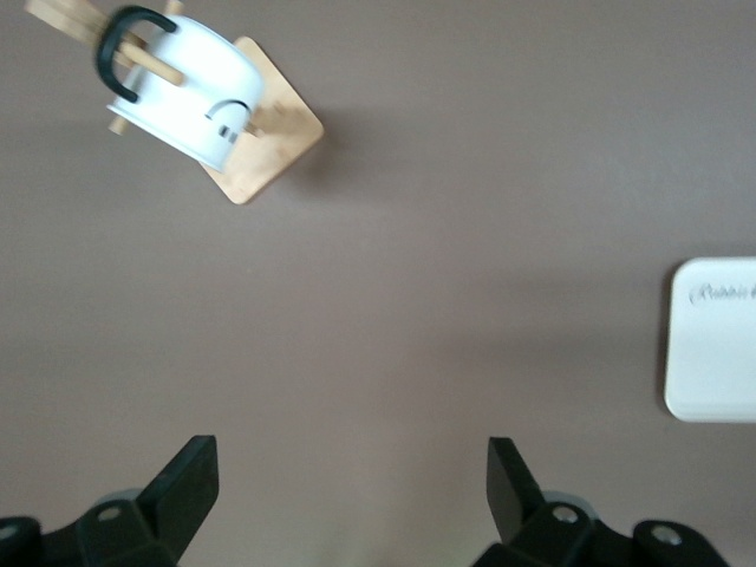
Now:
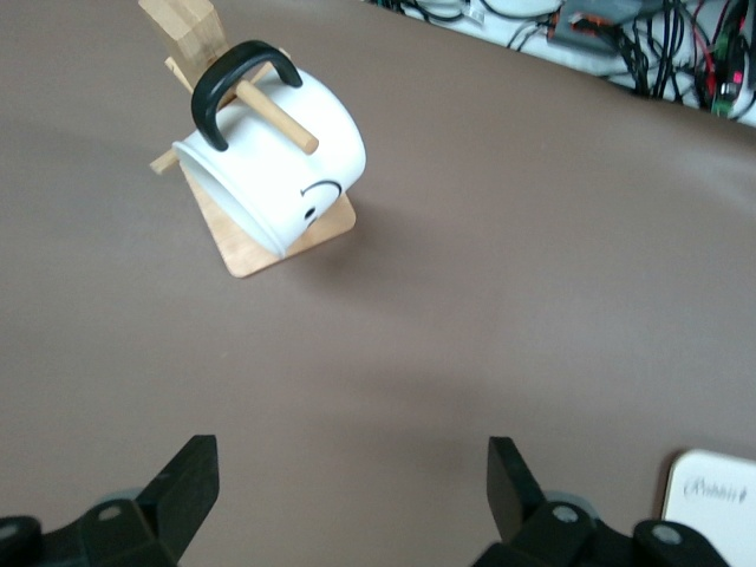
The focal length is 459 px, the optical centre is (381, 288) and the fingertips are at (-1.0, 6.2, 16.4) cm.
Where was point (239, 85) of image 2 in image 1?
[122, 47]
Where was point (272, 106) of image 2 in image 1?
[147, 56]
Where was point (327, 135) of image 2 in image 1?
[210, 64]
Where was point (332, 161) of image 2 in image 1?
[223, 84]
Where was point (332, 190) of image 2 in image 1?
[236, 108]
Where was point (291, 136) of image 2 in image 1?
[162, 76]
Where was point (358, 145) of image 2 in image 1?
[243, 64]
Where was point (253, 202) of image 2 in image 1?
[171, 136]
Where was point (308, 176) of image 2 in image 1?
[206, 102]
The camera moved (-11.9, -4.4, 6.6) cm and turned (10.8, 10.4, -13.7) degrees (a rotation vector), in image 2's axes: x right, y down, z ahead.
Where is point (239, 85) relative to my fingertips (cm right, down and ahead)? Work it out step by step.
In image 1: (122, 47)
Lens distortion: small
Corrected for the turn = (122, 47) rotated by (-10.8, -10.4, 13.7) degrees = (90, 65)
Parallax in x = 90 - 239 = -149 px
Pixels from centre = 90 - 381 = -291 px
Depth = (focal length × move right - pixels from centre × move ahead) / parallax = (459 × (-11.9) - (-291) × 6.6) / (-149) = (-5462.1 - (-1920.6)) / (-149) = -3541.5 / (-149) = 23.8 cm
Right of the camera ≈ -7.5 cm
Down from the camera ≈ -10.6 cm
Offset = (right, down, depth) - fingertips = (-7.5, -10.6, 23.8) - (-1.0, 6.2, 16.4) = (-6.5, -16.8, 7.4) cm
Would the fingertips close on that exact spot? no
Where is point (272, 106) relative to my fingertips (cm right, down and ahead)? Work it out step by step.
In image 1: (147, 56)
Lens distortion: small
Corrected for the turn = (147, 56) rotated by (-10.8, -10.4, 13.7) degrees = (114, 81)
Parallax in x = 114 - 272 = -158 px
Pixels from centre = 114 - 381 = -267 px
Depth = (focal length × move right - pixels from centre × move ahead) / parallax = (459 × (-11.9) - (-267) × 6.6) / (-158) = (-5462.1 - (-1762.2)) / (-158) = -3699.9 / (-158) = 23.4 cm
Right of the camera = (x - centre x) × depth / focal length = (272 - 381) × 23.4 / 459 = -5.6 cm
Down from the camera = (y - centre y) × depth / focal length = (106 - 288) × 23.4 / 459 = -9.3 cm
Offset = (right, down, depth) - fingertips = (-5.6, -9.3, 23.4) - (-1.0, 6.2, 16.4) = (-4.6, -15.5, 7.0) cm
Would the fingertips close on that exact spot? no
